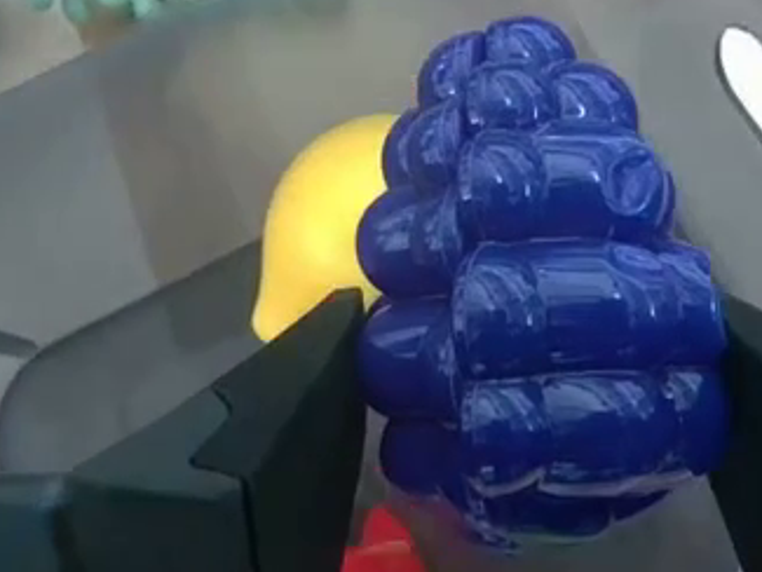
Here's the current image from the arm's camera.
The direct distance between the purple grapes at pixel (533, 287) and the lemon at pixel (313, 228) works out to 8.1 cm.
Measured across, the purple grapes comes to 3.9 cm.
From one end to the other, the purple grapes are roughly 6.3 cm.
